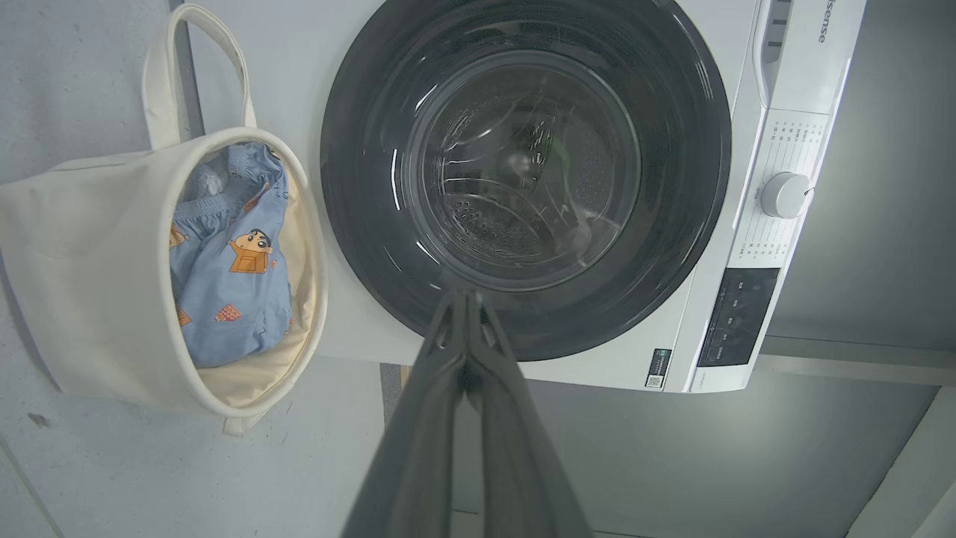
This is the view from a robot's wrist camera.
Please work out how wide the control dial is. Answer in millimetres. Roughly is fine. Number only.
60

